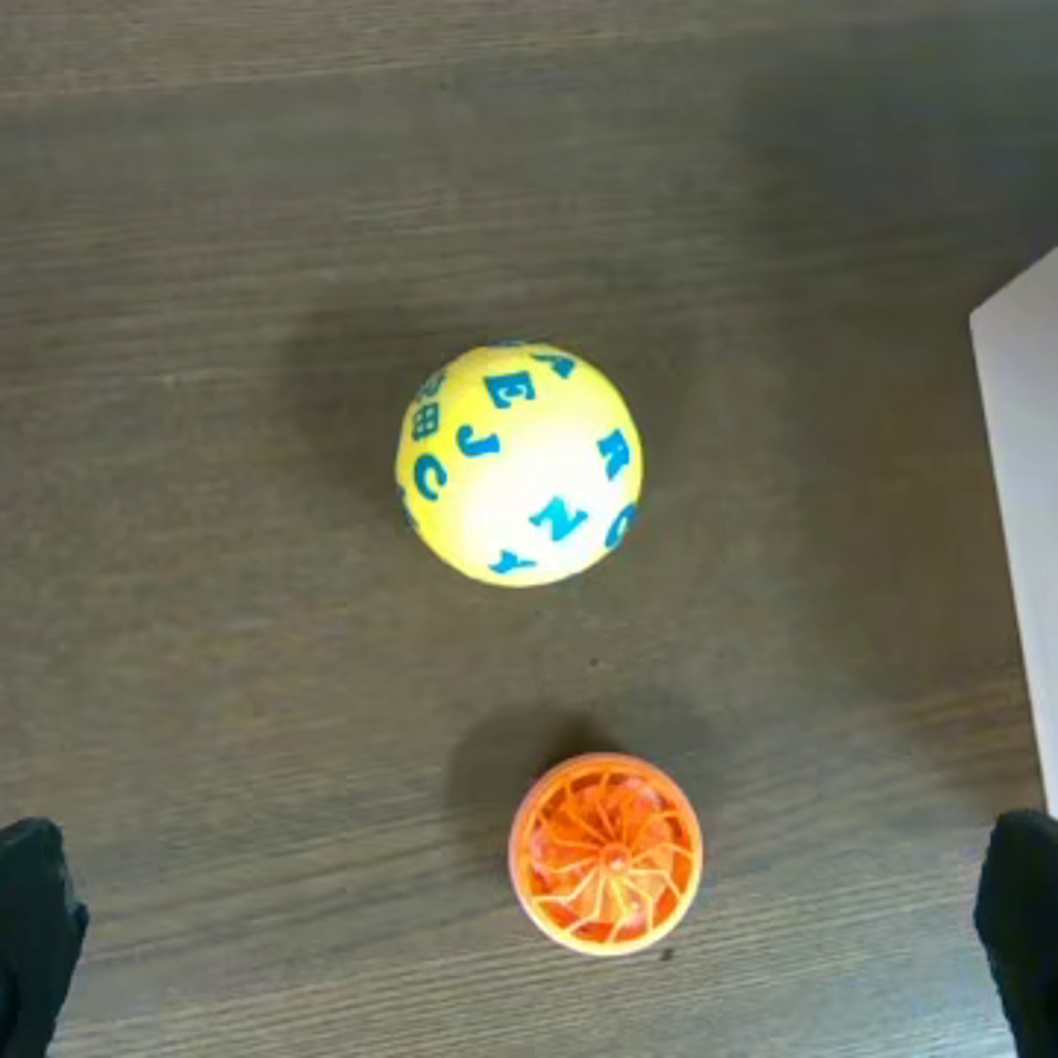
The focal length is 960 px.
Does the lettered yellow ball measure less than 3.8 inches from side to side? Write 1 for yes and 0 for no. 1
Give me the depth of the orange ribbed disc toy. 10 inches or so.
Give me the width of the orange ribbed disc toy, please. Somewhere near 2 inches.
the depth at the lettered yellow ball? Maybe 9 inches.
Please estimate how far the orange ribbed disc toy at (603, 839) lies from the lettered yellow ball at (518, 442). Somewhere around 4 inches.
